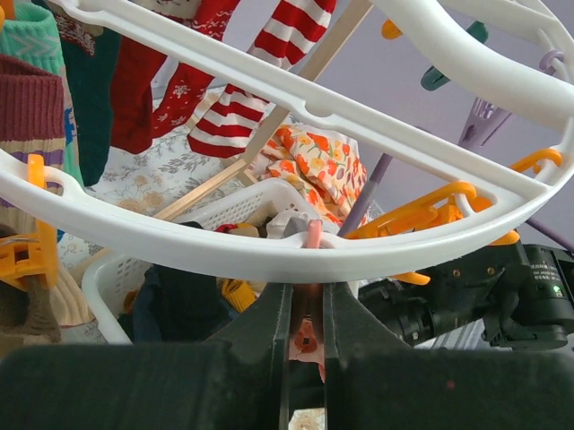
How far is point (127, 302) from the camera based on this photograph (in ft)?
1.618

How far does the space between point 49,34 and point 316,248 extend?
0.157m

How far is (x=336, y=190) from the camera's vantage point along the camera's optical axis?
0.753 meters

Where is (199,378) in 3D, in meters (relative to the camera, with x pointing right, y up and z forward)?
(-0.007, -0.014, 0.033)

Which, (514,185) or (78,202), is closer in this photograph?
(78,202)

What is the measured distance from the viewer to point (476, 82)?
0.610ft

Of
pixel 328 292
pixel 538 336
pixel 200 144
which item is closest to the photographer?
pixel 328 292

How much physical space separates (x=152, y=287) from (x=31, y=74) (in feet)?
0.995

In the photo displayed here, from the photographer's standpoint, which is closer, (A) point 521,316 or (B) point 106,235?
(B) point 106,235

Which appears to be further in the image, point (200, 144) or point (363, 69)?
point (363, 69)

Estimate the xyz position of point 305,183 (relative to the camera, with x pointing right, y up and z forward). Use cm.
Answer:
(3.6, 6.0, 73.6)

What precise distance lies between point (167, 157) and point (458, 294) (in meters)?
0.539

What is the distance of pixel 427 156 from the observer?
5.78 inches

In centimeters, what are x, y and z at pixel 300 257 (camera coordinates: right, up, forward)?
(0.4, -1.2, 11.0)

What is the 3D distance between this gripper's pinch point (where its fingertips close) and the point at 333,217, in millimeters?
616

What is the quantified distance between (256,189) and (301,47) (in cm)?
25.4

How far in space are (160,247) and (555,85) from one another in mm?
188

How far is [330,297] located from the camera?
0.340 feet

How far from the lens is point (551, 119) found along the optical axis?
17.5cm

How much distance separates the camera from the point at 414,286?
12.22 inches

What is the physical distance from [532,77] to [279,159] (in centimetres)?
59.6

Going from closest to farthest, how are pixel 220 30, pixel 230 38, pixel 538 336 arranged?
pixel 538 336, pixel 220 30, pixel 230 38

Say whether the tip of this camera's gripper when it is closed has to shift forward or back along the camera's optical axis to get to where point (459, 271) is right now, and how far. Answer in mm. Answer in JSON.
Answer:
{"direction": "forward", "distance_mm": 121}

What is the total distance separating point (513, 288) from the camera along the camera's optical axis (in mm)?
286

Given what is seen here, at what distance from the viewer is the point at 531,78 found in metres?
0.176

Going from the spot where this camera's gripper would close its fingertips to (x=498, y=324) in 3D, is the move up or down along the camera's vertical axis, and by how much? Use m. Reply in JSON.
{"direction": "down", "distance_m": 0.069}

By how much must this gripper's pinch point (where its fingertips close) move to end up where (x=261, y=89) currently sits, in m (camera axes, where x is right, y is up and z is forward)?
(-0.019, 0.070, 0.004)
